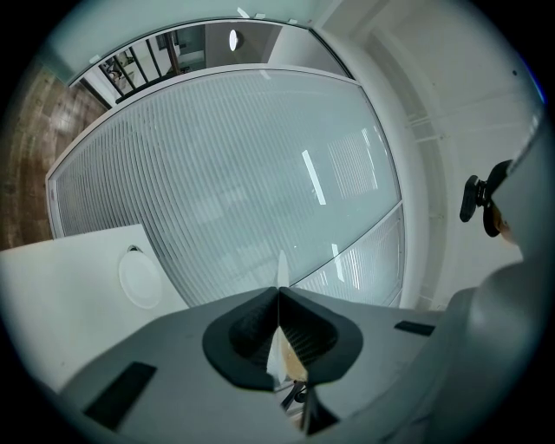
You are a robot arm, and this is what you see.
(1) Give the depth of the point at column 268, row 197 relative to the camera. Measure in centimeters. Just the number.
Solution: 50.4
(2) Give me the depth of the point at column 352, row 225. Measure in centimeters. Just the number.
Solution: 66.8
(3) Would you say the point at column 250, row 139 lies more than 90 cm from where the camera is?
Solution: No
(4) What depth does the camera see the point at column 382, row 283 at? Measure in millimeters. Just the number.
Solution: 883
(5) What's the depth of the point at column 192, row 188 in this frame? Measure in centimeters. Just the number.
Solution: 40.9
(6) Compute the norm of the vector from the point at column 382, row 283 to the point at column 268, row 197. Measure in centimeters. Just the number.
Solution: 121.1
